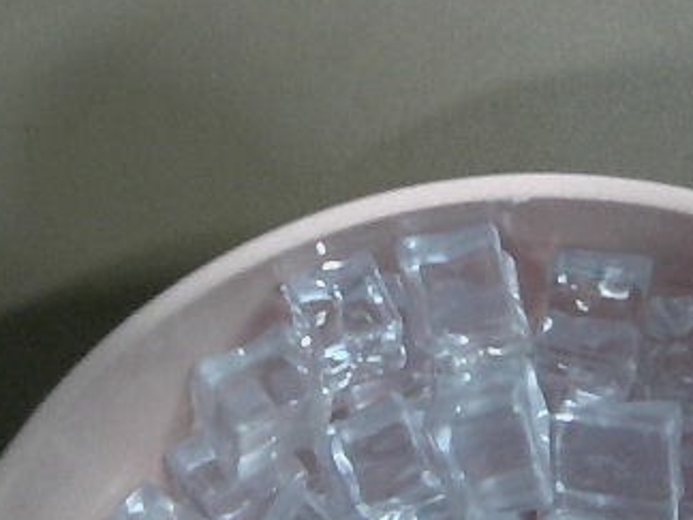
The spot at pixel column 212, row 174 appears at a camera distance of 9.7 in.
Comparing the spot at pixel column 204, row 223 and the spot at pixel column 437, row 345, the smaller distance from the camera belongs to the spot at pixel column 437, row 345.
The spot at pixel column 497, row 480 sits 7.9 in from the camera.
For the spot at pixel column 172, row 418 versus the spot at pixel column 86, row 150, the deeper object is the spot at pixel column 86, row 150.
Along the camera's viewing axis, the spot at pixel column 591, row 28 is 9.3 in out.
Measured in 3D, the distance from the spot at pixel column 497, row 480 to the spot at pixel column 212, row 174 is 4.0 in.
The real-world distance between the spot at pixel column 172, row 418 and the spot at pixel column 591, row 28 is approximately 5.3 in.
